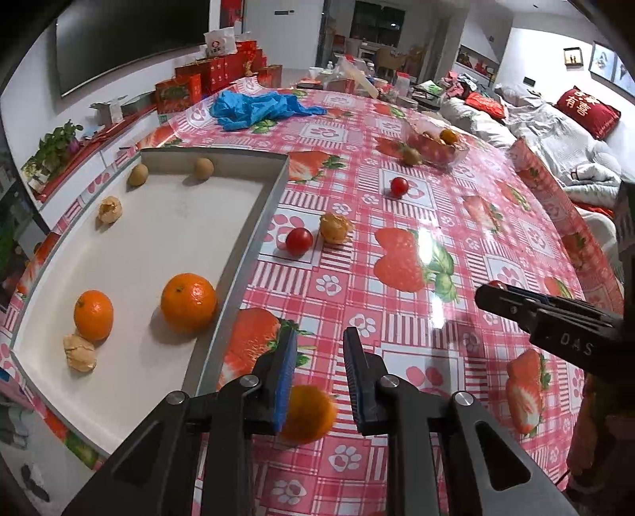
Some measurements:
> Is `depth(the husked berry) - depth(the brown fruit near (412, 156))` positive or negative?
Negative.
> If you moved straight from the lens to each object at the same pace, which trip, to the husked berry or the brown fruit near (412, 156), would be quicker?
The husked berry.
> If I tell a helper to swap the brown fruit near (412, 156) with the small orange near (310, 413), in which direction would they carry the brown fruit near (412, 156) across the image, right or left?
Left.
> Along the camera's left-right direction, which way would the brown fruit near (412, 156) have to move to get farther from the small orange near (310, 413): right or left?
Right.
